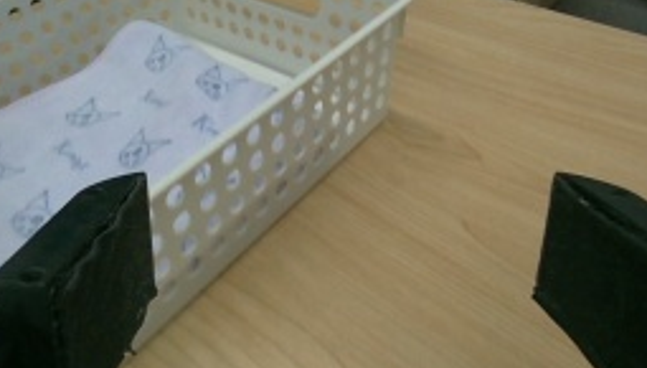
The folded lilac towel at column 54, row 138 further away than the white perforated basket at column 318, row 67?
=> Yes
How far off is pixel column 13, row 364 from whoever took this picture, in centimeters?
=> Roughly 6.4 cm
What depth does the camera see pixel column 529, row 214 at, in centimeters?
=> Roughly 28.4 cm
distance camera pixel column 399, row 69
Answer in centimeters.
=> Roughly 38.1 cm
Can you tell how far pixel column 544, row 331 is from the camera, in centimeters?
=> Roughly 23.8 cm
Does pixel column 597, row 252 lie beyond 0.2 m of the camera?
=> No
